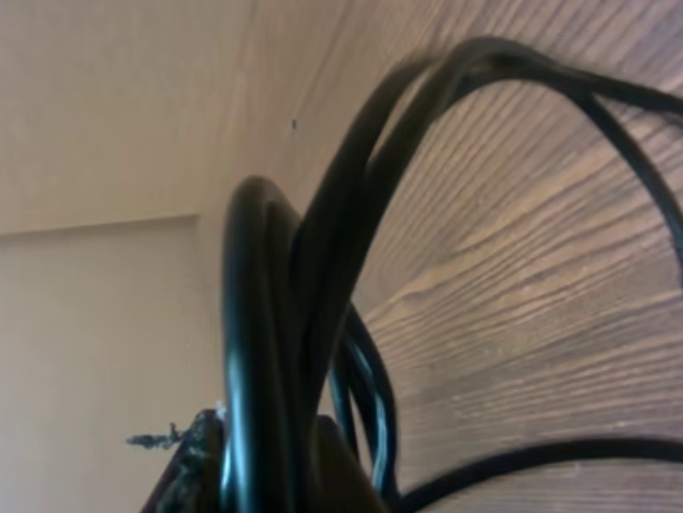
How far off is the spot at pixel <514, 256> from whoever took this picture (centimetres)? Maybe 32.2 cm.
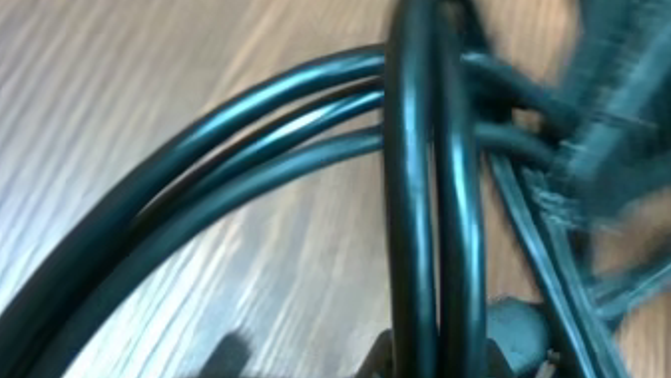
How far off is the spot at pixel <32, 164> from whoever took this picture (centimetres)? Maybe 38.0 cm.
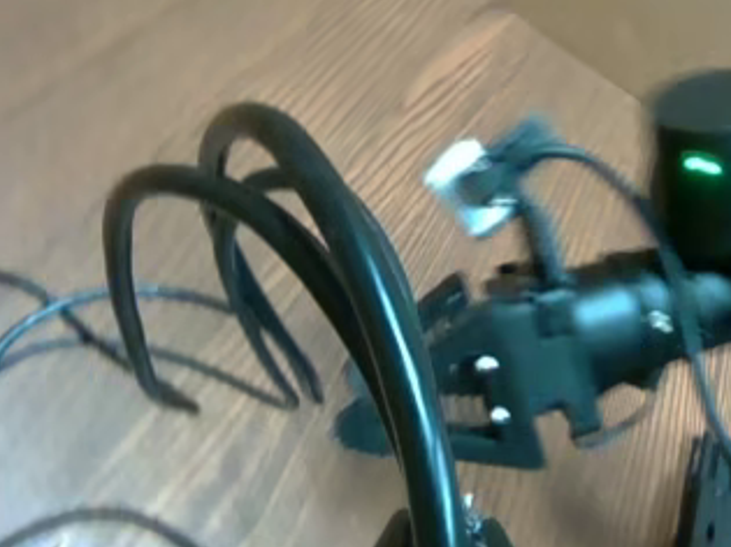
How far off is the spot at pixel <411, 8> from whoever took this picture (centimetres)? Maybe 80.6 cm.
